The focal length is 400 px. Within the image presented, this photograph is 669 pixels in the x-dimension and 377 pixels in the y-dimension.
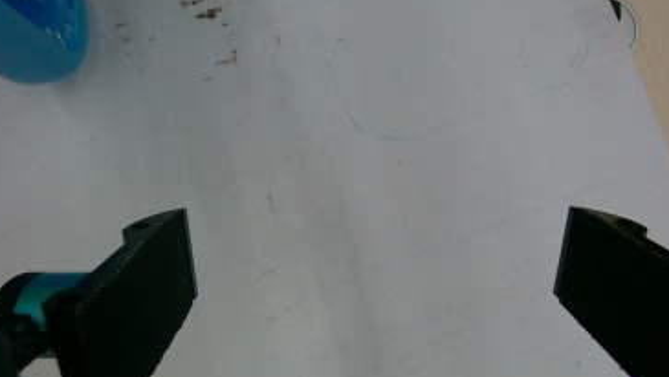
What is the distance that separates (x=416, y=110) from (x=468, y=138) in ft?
0.124

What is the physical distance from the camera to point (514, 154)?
0.261 m

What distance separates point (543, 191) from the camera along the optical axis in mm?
260

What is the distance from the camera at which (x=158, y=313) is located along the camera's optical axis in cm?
8.0

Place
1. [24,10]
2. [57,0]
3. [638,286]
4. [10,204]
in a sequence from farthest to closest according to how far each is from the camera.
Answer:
1. [10,204]
2. [57,0]
3. [24,10]
4. [638,286]

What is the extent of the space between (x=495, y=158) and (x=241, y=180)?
164 mm

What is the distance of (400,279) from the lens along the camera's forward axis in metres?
0.246

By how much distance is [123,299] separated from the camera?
0.225ft

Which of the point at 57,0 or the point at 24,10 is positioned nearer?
the point at 24,10

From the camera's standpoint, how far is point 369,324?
24.1 cm

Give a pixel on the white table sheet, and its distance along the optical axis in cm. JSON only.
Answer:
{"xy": [383, 207], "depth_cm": 25.0}

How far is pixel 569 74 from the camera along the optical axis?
0.891ft

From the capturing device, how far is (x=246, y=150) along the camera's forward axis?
0.248 metres

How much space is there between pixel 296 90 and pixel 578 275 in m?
0.200

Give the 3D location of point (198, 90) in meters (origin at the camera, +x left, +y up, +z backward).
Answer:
(0.085, 0.061, -0.250)

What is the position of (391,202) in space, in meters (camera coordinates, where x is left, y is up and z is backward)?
(-0.036, -0.009, -0.251)

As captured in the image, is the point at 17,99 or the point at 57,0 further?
the point at 17,99

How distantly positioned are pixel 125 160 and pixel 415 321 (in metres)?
0.203
